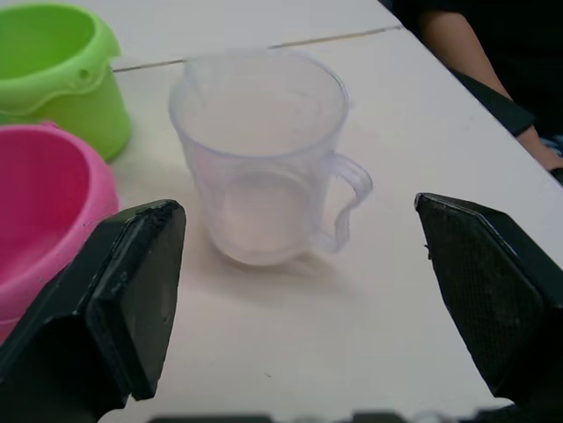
<question>What distance separates pixel x=322, y=282 from the camera? Round it.</question>
<answer>0.23 m</answer>
<question>Pixel x=468, y=337 from pixel x=134, y=248, distance? Round it.</question>
<answer>0.07 m</answer>
<question>What distance separates pixel x=134, y=248 from the camera? Round it.</question>
<answer>0.06 m</answer>
<question>Which of pixel x=453, y=272 or pixel x=40, y=268 is the shorter distance from the camera?</question>
<answer>pixel x=453, y=272</answer>
<question>Camera distance of pixel x=520, y=238? Round it.</question>
<answer>0.07 m</answer>
<question>What's the camera's distance to pixel x=452, y=261? Round it.</question>
<answer>0.08 m</answer>
<question>What is the distance between pixel x=322, y=282 and pixel x=452, y=261, measured point to point? Round it.</question>
<answer>0.15 m</answer>
<question>How far away from the viewer does pixel x=468, y=337 sit? Round it.</question>
<answer>0.07 m</answer>
